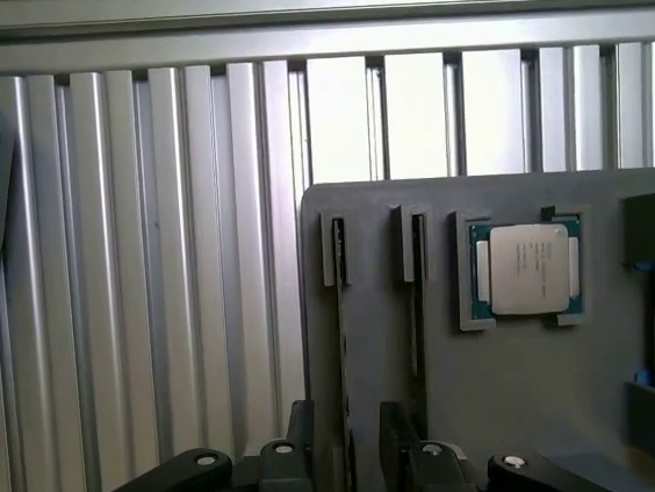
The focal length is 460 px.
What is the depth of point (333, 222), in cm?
20.1
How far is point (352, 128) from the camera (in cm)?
23.3
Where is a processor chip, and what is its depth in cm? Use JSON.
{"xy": [528, 255], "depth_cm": 21.4}
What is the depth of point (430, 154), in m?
0.233
